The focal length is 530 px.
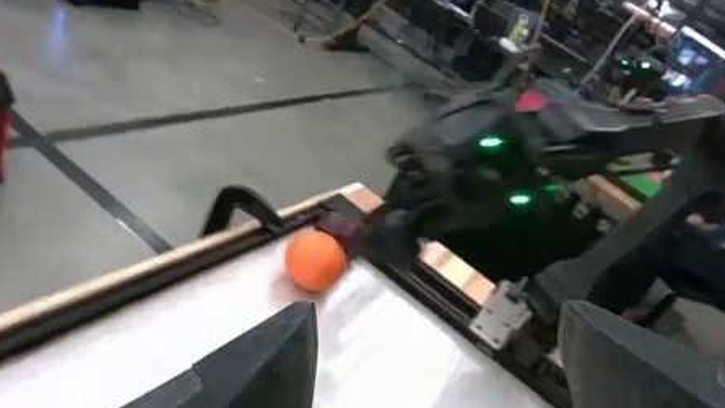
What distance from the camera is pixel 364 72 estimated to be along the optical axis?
4.670 meters

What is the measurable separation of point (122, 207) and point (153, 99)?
3.005 feet

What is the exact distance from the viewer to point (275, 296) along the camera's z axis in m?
0.628

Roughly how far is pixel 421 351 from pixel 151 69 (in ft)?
8.917

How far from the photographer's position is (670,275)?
2059 mm

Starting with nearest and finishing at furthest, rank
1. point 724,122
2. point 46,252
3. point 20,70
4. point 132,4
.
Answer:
1. point 724,122
2. point 46,252
3. point 20,70
4. point 132,4

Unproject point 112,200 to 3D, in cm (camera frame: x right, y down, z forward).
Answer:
(-89.3, -0.9, 194.0)

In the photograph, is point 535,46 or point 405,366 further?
point 535,46

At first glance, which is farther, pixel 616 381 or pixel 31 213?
pixel 31 213

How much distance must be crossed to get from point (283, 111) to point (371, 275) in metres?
2.629

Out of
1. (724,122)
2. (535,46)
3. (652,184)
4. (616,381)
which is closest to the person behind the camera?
(616,381)

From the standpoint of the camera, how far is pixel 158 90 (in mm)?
2776

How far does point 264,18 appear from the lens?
4590 mm

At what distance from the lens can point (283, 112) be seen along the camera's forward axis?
3.251m

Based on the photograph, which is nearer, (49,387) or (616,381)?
(616,381)

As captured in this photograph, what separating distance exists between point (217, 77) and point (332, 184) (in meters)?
1.055

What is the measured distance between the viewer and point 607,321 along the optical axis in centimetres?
8.9

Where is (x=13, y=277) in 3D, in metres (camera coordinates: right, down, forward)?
(-0.975, 0.207, 1.508)

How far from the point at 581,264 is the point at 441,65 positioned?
176.89 inches

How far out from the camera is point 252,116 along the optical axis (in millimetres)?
3015

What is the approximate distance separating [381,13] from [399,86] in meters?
0.785

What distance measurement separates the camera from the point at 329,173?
2.877m

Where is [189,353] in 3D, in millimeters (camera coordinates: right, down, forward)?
(-167, 146, 512)
